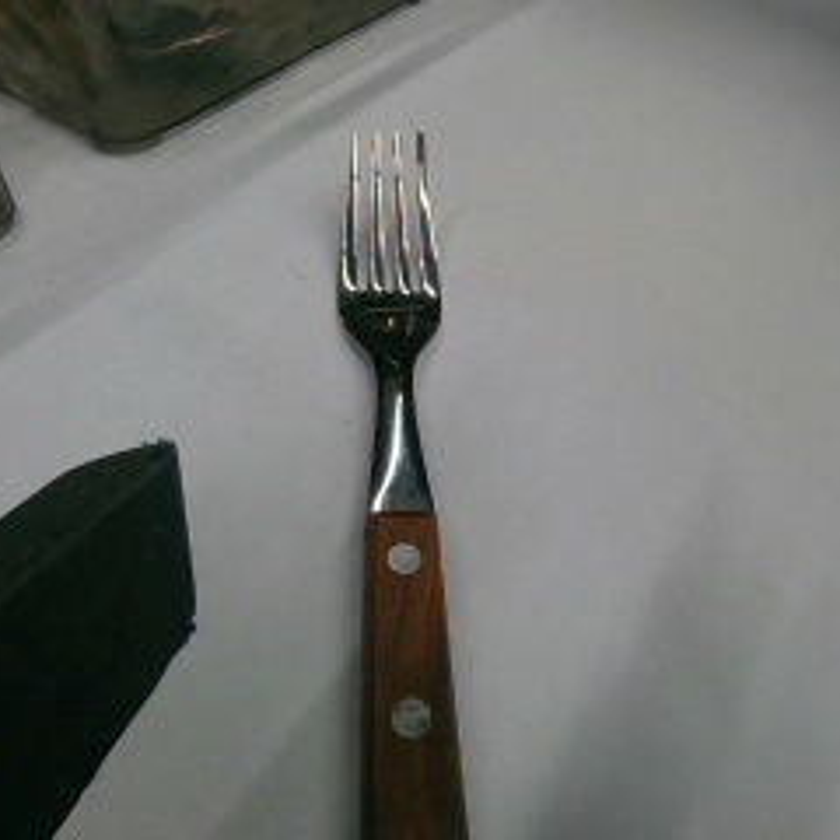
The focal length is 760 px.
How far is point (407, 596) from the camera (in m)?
0.128
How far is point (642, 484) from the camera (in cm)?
16.0
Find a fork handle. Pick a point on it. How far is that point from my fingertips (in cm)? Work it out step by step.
Where the fingertips would meet: at (554, 469), depth ≈ 11.4 cm
Fork handle: at (411, 726), depth ≈ 11.5 cm
Ahead = object depth - fingertip depth = 11.5 - 11.4 = 0.1 cm
Right of the fingertips ≈ -2.2 cm
Down from the fingertips ≈ 3.9 cm
Total distance = √(ahead² + right² + down²) = √(0.1² + (-2.2)² + 3.9²) = 4.5 cm
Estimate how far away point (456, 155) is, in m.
0.226
